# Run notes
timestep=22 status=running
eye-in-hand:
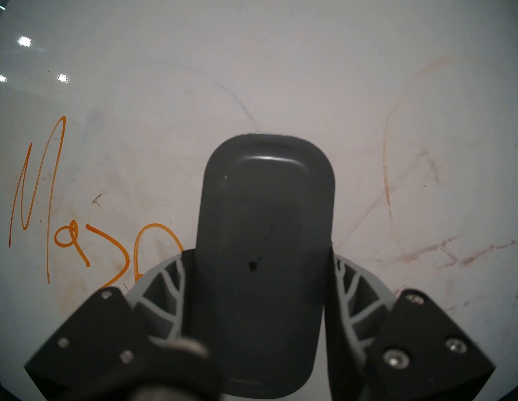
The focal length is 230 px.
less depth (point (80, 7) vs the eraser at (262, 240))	The eraser at (262, 240)
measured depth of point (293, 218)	3.9 inches
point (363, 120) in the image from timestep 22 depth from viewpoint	5.8 inches
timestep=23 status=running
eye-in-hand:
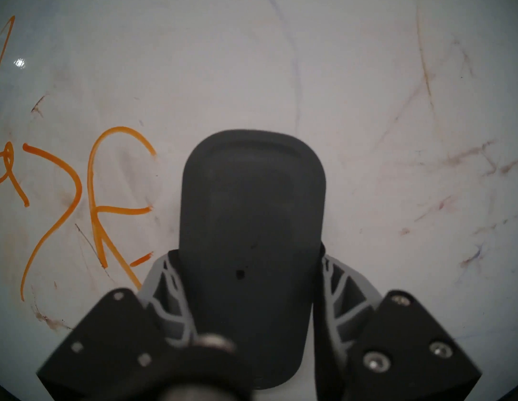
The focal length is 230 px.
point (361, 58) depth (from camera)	4.2 inches
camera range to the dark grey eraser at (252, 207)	3.7 inches
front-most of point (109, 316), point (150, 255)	Point (109, 316)
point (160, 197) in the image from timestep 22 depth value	6.4 inches
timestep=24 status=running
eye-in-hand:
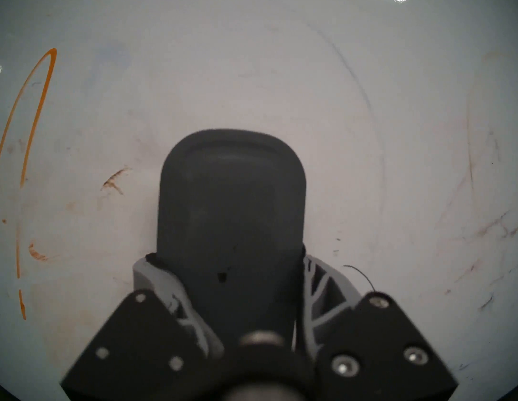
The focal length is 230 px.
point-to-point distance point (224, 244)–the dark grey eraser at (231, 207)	0.6 inches
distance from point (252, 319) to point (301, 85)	4.3 inches
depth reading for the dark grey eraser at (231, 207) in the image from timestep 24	3.7 inches
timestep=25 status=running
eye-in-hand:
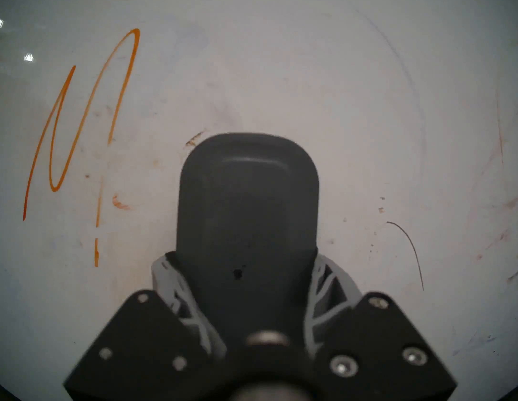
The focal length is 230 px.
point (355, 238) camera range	5.4 inches
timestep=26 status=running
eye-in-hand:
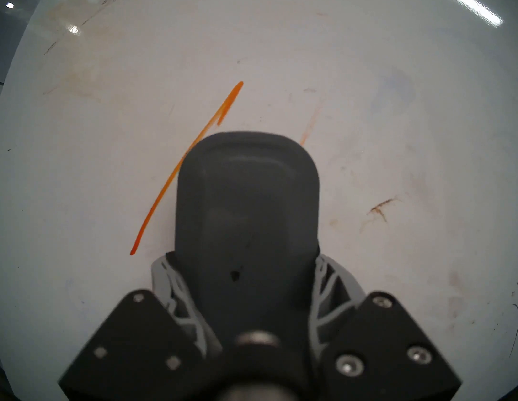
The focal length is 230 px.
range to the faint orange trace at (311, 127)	4.3 inches
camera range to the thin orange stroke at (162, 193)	4.7 inches
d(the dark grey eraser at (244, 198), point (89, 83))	4.5 inches
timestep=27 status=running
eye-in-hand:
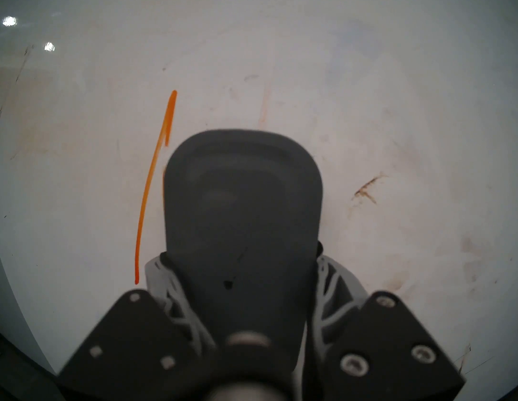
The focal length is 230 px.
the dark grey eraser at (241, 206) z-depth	3.4 inches
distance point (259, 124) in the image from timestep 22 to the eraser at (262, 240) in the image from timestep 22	3.4 inches
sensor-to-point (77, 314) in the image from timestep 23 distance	4.8 inches
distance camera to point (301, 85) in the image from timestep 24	4.0 inches
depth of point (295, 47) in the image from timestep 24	3.9 inches
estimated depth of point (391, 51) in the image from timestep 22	5.5 inches
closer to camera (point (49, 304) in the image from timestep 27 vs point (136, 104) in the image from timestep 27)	Point (136, 104) in the image from timestep 27
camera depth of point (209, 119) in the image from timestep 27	3.7 inches
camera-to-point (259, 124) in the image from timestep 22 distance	6.0 inches
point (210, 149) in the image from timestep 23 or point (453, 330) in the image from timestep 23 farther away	Point (453, 330) in the image from timestep 23
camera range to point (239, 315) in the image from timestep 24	4.1 inches
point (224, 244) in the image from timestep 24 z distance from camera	3.8 inches
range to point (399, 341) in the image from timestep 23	2.2 inches
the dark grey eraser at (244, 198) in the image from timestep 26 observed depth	3.4 inches
